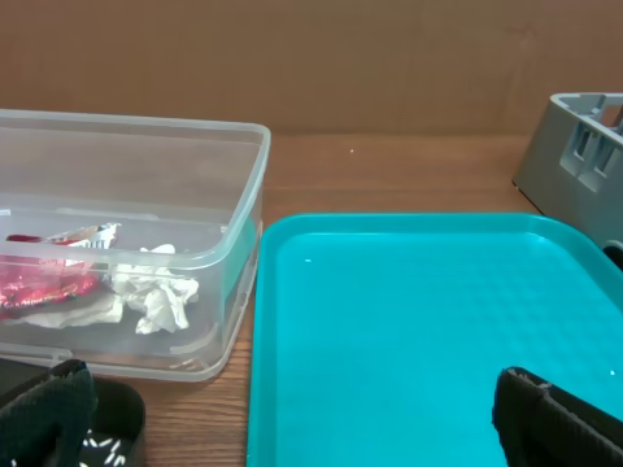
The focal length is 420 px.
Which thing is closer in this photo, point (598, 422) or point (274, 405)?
point (598, 422)

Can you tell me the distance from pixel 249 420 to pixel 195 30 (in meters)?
0.479

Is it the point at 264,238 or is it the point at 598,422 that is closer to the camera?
the point at 598,422

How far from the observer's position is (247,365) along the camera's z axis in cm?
28.7

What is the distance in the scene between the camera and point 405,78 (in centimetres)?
57.7

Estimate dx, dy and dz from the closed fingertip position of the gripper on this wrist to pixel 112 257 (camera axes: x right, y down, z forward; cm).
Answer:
(-9.9, -2.1, 12.1)

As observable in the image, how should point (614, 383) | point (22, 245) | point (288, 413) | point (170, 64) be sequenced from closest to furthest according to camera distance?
point (22, 245) < point (288, 413) < point (614, 383) < point (170, 64)

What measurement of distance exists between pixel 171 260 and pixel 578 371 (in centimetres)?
27.7

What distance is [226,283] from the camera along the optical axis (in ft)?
0.798

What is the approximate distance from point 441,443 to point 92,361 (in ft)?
0.736

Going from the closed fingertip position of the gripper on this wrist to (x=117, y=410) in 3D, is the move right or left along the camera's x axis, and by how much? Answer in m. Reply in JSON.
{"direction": "left", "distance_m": 0.103}

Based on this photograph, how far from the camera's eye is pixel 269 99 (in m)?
0.584

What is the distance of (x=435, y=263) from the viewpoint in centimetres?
38.0

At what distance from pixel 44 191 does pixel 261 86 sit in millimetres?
301

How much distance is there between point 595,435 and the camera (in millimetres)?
67

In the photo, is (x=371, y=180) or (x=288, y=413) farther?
(x=371, y=180)

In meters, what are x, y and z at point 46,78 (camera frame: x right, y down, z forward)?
(-0.359, -0.210, 0.553)

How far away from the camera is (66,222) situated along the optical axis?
0.404 metres

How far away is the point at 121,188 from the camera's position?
40.7cm

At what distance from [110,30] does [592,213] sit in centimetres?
58.3

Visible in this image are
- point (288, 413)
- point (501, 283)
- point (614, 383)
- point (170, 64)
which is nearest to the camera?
point (288, 413)

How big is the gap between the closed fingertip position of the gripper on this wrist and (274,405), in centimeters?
18.1

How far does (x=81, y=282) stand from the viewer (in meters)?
0.245

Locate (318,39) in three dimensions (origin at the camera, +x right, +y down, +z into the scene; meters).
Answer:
(0.009, -0.250, 0.543)

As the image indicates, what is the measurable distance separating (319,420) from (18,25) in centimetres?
59.2

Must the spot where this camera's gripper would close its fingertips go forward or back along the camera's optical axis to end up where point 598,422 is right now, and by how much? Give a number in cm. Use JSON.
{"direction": "back", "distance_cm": 2.6}

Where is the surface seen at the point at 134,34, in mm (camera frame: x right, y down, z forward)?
(-227, -255, 528)
